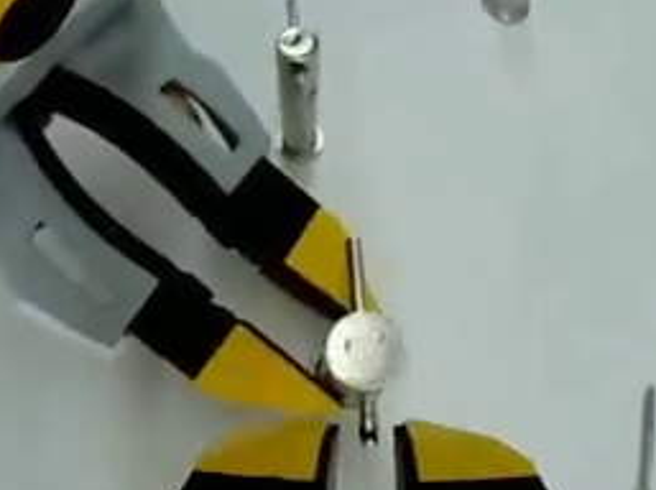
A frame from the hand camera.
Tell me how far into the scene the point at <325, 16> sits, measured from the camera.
234 mm.

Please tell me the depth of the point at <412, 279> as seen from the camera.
195 mm.

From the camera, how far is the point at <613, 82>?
229 mm.

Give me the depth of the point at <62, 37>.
106 mm.

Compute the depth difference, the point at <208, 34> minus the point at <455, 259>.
30 mm.

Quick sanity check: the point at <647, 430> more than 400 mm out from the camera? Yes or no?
No.

